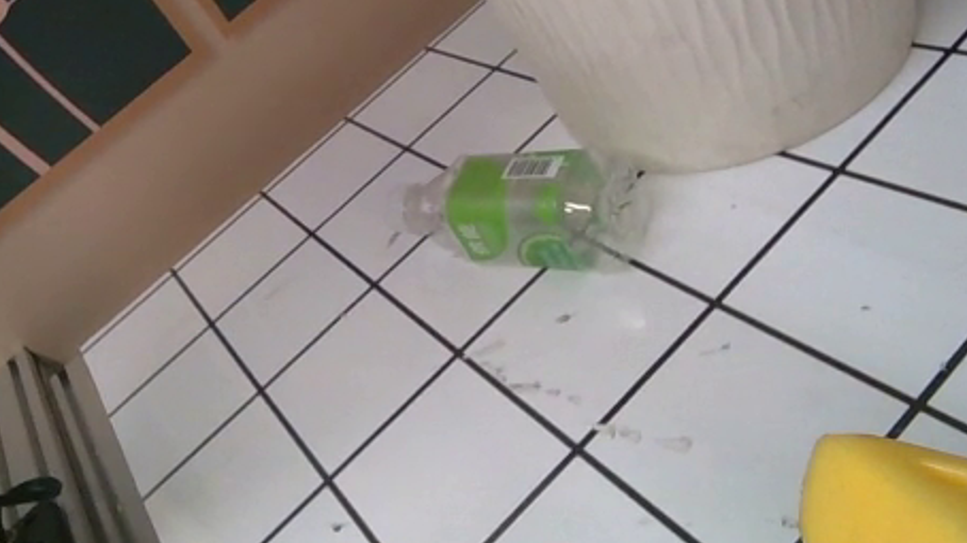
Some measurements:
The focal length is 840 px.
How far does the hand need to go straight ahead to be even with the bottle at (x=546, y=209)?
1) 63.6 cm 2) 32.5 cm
2) 32.5 cm
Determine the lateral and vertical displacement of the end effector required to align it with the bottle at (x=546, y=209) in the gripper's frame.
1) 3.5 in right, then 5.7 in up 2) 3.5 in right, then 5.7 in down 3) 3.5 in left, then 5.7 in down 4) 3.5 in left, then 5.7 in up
2) 3.5 in right, then 5.7 in down
